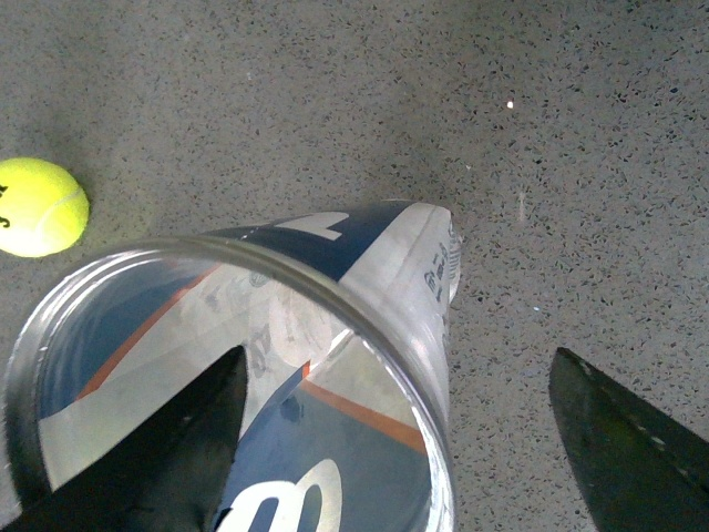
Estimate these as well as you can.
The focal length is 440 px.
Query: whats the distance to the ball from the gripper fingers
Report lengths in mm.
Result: 297
